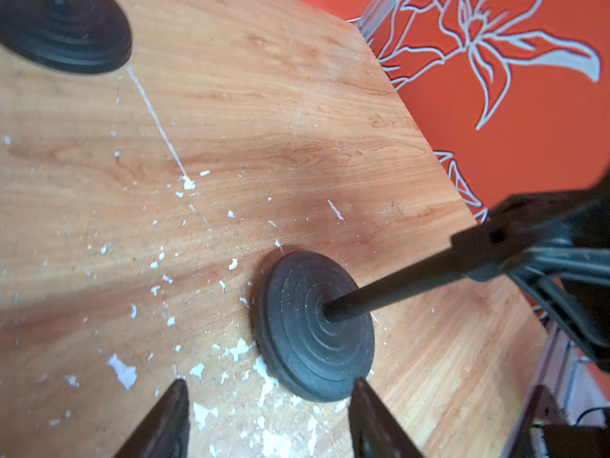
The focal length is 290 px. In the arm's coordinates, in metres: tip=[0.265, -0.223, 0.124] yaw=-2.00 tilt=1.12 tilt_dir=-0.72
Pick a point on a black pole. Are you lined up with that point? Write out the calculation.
Black pole: pixel (436, 271)
Spot straight below the gripper: (178, 407)
Error right in the picture ≈ 0.099 m
Error up in the picture ≈ 0.057 m
Picture right, in the arm's axes = (cos(yaw), sin(yaw)) = (cos(-2.00), sin(-2.00)) = (-0.416, -0.909)
Picture up, in the arm's axes = (-sin(yaw), cos(yaw)) = (0.909, -0.416)
Move = error right * picture right + error up * picture up = 0.099 * (-0.416, -0.909) + 0.057 * (0.909, -0.416) = (0.011, -0.114) m
Goal = tip + move = (0.265, -0.223) + (0.011, -0.114) = (0.276, -0.337) m
Length of the move = sqrt(0.011^2 + (-0.114)^2) = 0.115 m
Lined up (within 0.02 m)? 0.115 >= 0.02, so no
